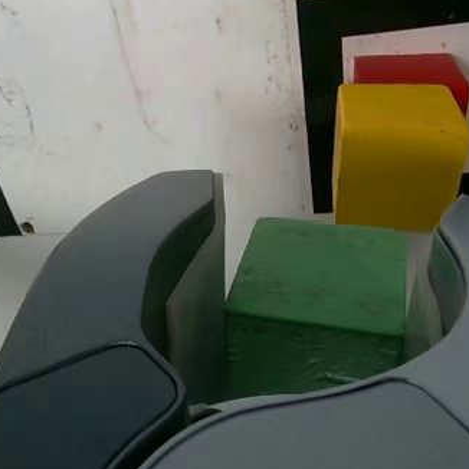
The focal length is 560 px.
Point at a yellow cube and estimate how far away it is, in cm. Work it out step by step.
Location: (403, 135)
Edge pixels: (335, 152), (465, 160)
Size in pixels = √((465 - 335)² + (160 - 152)²) = 130 px
Physical size ≈ 4.2 cm
Distance from the camera = focal length × physical size / size in pixels = 560 × 4.2 / 130 = 18.1 cm
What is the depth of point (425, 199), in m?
0.199
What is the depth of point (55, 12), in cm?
25.3
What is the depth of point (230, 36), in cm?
24.8
